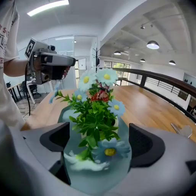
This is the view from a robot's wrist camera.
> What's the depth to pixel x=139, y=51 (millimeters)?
3589mm.
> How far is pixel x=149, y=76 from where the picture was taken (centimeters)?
56.7cm.
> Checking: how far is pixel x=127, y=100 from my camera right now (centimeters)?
35.5cm.
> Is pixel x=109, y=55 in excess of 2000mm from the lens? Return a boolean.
True
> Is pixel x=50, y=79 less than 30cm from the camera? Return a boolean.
True
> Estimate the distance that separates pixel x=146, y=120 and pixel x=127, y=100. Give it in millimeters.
173mm.
